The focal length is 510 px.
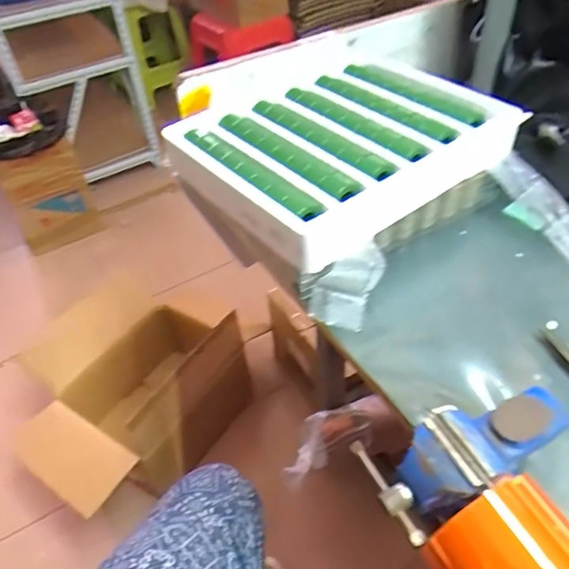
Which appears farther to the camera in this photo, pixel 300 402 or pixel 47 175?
pixel 47 175

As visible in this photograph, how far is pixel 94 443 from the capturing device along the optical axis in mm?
964

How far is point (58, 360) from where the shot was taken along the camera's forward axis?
1.503 m

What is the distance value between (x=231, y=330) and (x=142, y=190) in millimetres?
1073

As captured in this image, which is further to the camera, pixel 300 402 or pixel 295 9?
pixel 295 9

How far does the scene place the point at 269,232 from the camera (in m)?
0.475

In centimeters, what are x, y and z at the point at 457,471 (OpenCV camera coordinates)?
(10.4, 11.3, 31.0)

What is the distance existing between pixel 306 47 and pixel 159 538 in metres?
0.599

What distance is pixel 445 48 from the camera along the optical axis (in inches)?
31.38

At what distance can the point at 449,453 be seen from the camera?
1.033 ft

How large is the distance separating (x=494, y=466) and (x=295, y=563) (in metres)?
0.831

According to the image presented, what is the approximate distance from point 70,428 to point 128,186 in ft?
3.881

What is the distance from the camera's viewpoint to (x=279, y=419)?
1.223 m

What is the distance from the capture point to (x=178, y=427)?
1073 millimetres

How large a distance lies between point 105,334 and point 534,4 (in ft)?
4.455

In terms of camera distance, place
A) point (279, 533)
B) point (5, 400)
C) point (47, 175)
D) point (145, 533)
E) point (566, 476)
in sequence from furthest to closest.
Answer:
point (47, 175) > point (5, 400) > point (279, 533) > point (145, 533) > point (566, 476)

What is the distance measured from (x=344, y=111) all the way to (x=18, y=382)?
1.182 meters

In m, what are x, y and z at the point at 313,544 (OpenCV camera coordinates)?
(0.057, 0.516, 1.017)

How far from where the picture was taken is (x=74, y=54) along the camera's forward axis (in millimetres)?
1537

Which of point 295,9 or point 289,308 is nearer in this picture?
point 289,308

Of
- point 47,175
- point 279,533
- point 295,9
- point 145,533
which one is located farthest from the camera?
point 295,9

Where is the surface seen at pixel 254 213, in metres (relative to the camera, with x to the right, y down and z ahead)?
(-0.027, -0.064, 0.467)

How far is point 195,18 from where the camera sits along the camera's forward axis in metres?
1.685
